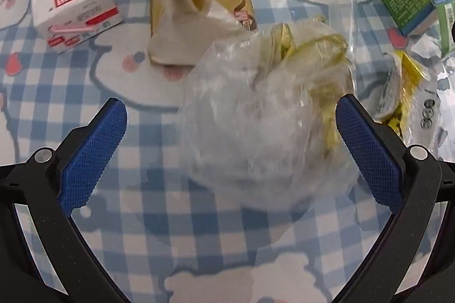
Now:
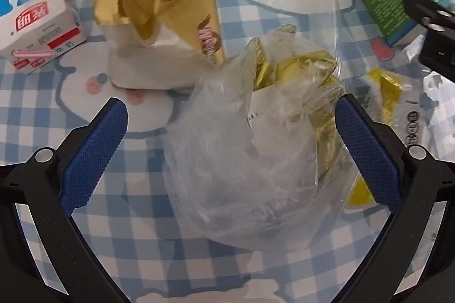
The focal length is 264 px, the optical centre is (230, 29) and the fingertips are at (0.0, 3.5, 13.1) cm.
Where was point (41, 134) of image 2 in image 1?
[72, 110]
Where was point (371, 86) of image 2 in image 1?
[390, 67]
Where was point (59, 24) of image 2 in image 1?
[100, 2]
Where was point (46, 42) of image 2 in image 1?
[85, 19]
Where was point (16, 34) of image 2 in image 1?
[54, 10]
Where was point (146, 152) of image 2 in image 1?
[181, 126]
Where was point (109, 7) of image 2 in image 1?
out of view
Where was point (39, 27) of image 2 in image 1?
[79, 3]
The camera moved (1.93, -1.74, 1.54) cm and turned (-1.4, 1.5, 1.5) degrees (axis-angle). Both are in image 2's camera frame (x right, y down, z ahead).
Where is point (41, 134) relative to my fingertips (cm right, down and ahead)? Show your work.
Same point in image 1: (72, 110)
Lens distortion: too large to triangulate
Estimated depth ≈ 13.9 cm
Right of the camera ≈ -13.4 cm
Down from the camera ≈ 7.4 cm
From the fingertips = (right, down, depth) - fingertips = (-13.4, 7.4, 13.9) - (0.0, 3.5, 13.1) = (-13.4, 3.9, 0.8) cm
Between the fingers? no
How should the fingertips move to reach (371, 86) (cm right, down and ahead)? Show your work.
Same point in image 1: (390, 67)
Lens distortion: too large to triangulate
Estimated depth ≈ 15.3 cm
Right of the camera ≈ 9.3 cm
Down from the camera ≈ 3.8 cm
From the fingertips = (right, down, depth) - fingertips = (9.3, 3.8, 15.3) - (0.0, 3.5, 13.1) = (9.3, 0.3, 2.2) cm
Between the fingers? no
